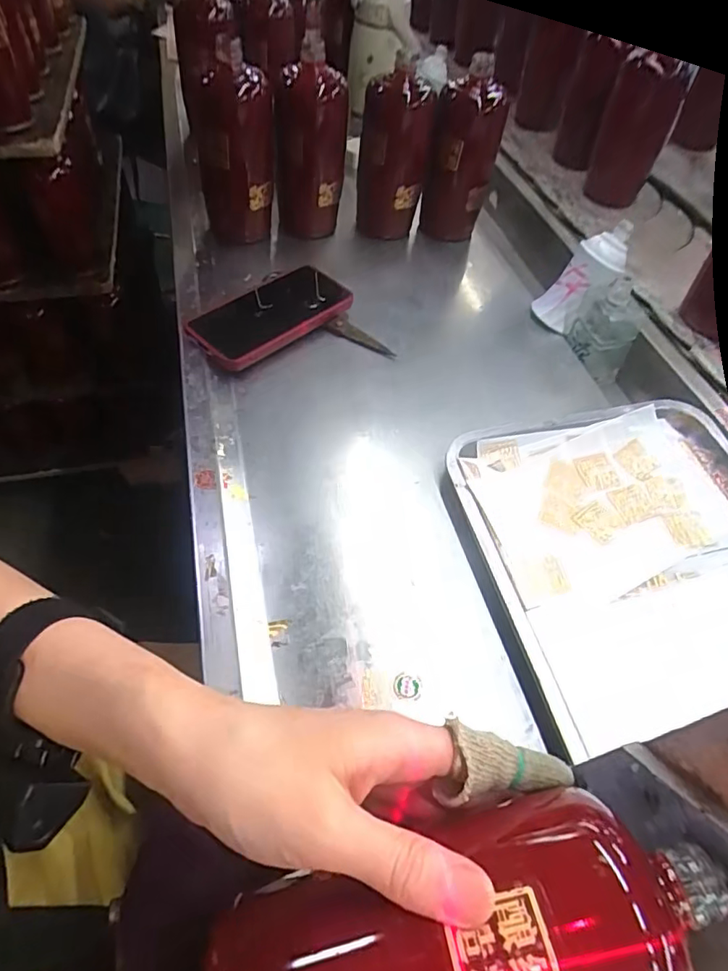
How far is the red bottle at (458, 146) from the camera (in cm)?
67.8
